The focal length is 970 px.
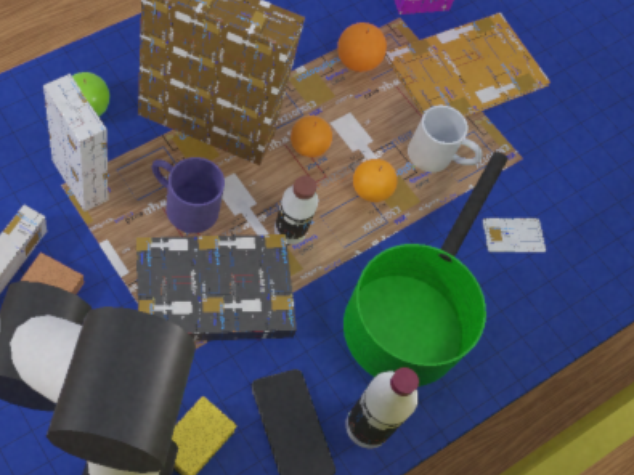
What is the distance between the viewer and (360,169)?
141.0 centimetres

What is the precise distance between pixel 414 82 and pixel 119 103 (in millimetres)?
461

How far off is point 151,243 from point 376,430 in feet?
1.283

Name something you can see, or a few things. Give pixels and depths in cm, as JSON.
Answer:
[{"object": "bottle", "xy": [382, 408], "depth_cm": 115.4}, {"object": "pot", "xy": [421, 300], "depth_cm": 138.2}]

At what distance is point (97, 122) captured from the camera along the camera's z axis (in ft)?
3.952

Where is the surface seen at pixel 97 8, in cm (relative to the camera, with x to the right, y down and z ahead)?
(-59.1, -61.7, 257.8)

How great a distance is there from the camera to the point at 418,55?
157.1 centimetres

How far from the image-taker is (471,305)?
133.1 cm

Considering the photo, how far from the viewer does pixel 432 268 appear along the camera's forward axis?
4.454ft

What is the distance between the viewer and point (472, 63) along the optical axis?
158.2cm

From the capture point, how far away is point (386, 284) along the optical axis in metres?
1.383

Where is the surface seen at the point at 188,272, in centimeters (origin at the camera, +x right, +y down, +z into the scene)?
(-17.4, 4.7, 130.9)

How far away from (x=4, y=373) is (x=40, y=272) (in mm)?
380

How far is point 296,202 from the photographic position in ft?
4.268
